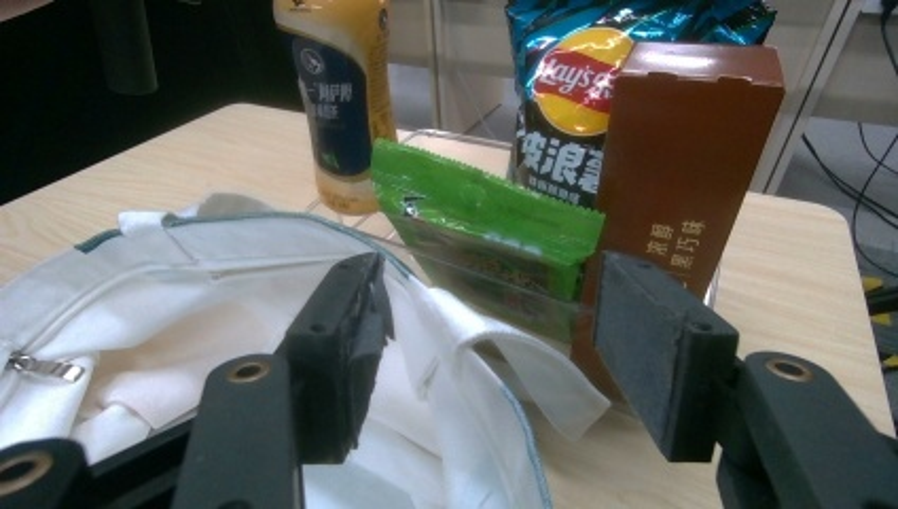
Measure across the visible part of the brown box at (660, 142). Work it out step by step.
Real size ≈ 5.4 cm
Opposite edges: (610, 123), (750, 178)
Apparent size = √((750 − 610)² + (178 − 123)²) = 150 px
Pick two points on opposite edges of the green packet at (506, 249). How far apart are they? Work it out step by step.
Real size ≈ 10.6 cm
Opposite edges: (380, 204), (581, 276)
Apparent size = √((581 − 380)² + (276 − 204)²) = 214 px
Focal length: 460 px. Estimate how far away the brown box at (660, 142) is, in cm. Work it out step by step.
Distance = focal length × real size ÷ apparent size = 460 × 5.4 ÷ 150 = 16.6 cm
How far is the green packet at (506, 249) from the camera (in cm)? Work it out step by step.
Distance = focal length × real size ÷ apparent size = 460 × 10.6 ÷ 214 = 22.8 cm
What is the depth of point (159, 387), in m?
0.257
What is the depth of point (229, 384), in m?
0.063
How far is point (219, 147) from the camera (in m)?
0.595
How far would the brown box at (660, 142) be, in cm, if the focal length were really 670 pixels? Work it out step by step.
Distance = focal length × real size ÷ apparent size = 670 × 5.4 ÷ 150 = 24.1 cm
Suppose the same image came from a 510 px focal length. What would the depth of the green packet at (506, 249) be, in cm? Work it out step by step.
Distance = focal length × real size ÷ apparent size = 510 × 10.6 ÷ 214 = 25.3 cm
